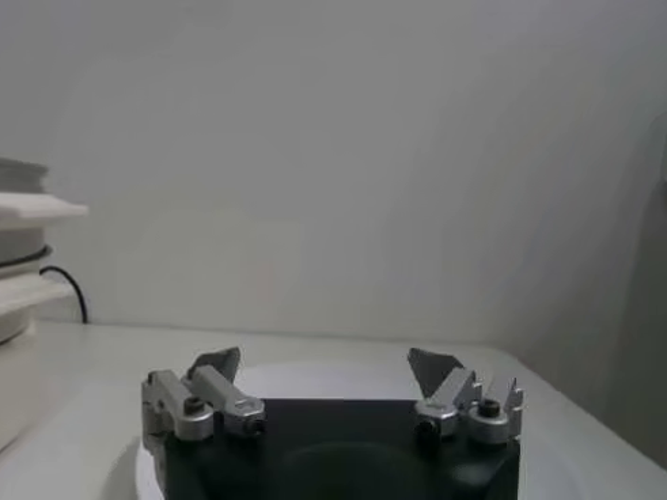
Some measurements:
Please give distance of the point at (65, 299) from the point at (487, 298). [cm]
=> 63.6 centimetres
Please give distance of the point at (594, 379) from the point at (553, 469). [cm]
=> 46.0 centimetres
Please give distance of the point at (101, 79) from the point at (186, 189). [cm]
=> 19.8 centimetres
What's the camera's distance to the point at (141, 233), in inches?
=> 25.2 inches
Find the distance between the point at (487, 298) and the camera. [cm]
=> 69.0 centimetres
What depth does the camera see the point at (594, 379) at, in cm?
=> 71.9 centimetres
